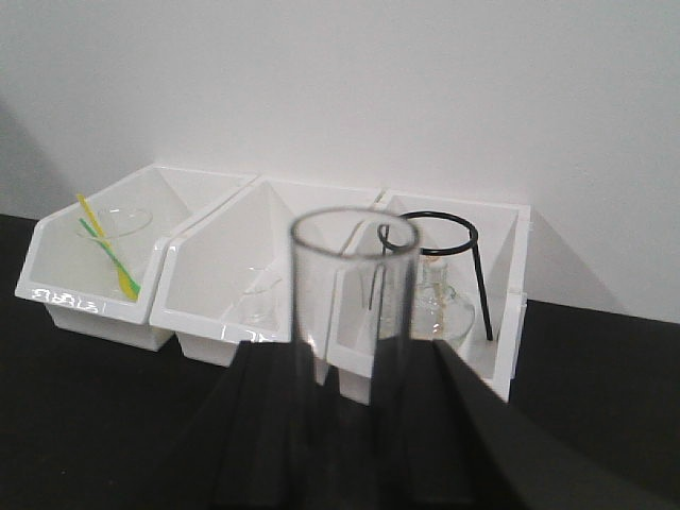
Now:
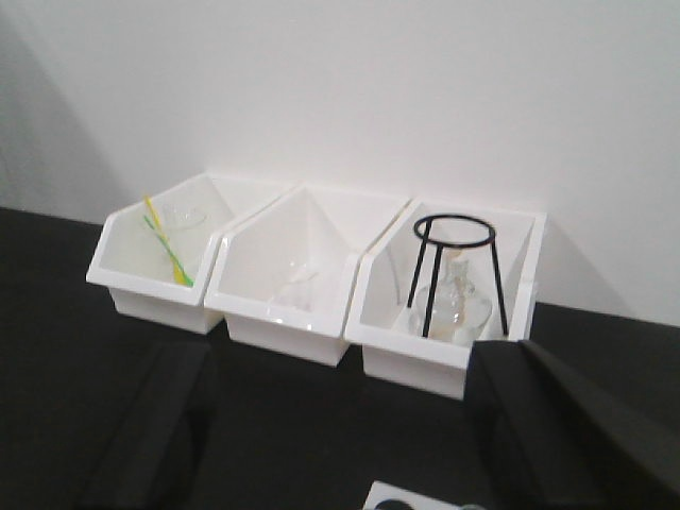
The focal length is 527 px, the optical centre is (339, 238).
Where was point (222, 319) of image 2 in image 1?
[173, 335]
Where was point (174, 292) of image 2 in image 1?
[116, 309]
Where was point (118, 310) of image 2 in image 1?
[57, 325]
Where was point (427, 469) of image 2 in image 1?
out of view
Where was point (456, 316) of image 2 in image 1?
[435, 326]
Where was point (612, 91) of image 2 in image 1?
[604, 70]
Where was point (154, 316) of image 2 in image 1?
[96, 333]
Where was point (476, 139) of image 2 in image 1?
[454, 125]
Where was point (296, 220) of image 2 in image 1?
[257, 217]
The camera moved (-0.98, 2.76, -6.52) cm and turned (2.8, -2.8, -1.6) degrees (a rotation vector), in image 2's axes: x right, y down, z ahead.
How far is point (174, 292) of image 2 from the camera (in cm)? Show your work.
Same point in image 1: (116, 309)
Lens distortion: small
Without the rotation = (116, 309) rotated by (-2.8, 2.8, 1.6) degrees = (142, 328)
Disparity in y = 328 - 292 = 36 px
Pixels from centre = 328 - 238 = 90 px
Depth = (focal length * move down - pixels from centre * move ahead) / disparity = (527 * 2.76 - 90 * (-6.52)) / 36 = (1454.52 - (-586.8)) / 36 = 2041.32 / 36 = 56.7 cm
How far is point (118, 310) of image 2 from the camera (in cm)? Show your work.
Same point in image 1: (57, 325)
Lens distortion: small
Without the rotation = (57, 325) rotated by (-2.8, 2.8, 1.6) degrees = (84, 342)
Disparity in x = 84 - 118 = -34 px
Pixels from centre = 84 - 339 = -255 px
Depth = (focal length * move right - pixels from centre * move ahead) / disparity = (527 * (-0.98) - (-255) * (-6.52)) / (-34) = (-516.46 - 1662.6) / (-34) = -2179.06 / (-34) = 64.1 cm
